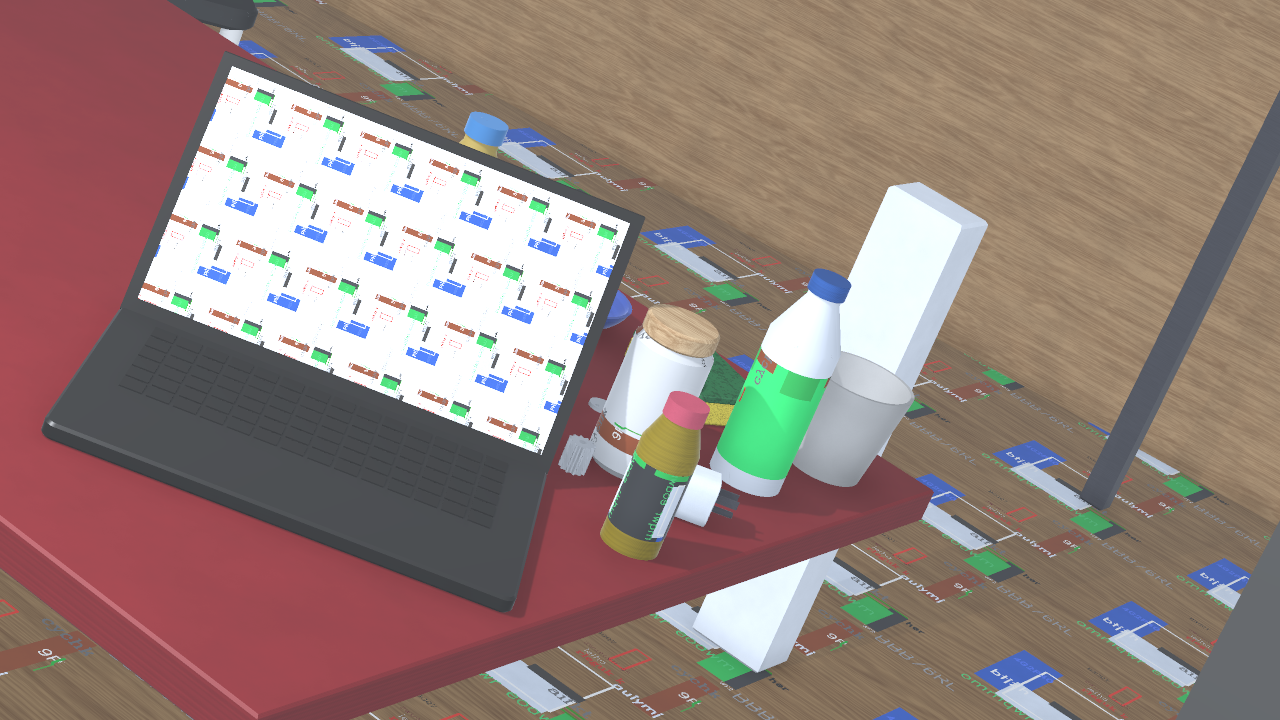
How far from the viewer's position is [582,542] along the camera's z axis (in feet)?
6.71

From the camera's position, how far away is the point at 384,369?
2091 mm

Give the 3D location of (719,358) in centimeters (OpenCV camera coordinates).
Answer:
(6.4, -0.1, 238.8)

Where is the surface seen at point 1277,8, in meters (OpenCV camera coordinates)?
(1.031, -0.569, 4.801)

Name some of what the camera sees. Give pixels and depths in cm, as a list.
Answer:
- bottle (783, 389): 219.9 cm
- gear (577, 455): 213.6 cm

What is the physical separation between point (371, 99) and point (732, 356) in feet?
2.91

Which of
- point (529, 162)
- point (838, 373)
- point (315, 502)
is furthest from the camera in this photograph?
point (529, 162)

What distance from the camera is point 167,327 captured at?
2.07m

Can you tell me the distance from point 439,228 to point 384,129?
81mm

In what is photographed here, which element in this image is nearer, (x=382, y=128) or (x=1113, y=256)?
(x=382, y=128)

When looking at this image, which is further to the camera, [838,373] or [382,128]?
[838,373]

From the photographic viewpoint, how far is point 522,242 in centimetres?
211.3

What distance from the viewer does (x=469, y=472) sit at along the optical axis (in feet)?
6.71

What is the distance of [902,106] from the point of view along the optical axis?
16.753 ft

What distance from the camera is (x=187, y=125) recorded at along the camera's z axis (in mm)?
2479

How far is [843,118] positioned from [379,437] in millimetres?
3197

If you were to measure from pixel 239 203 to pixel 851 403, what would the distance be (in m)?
0.50

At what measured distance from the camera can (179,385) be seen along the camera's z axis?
1995 millimetres
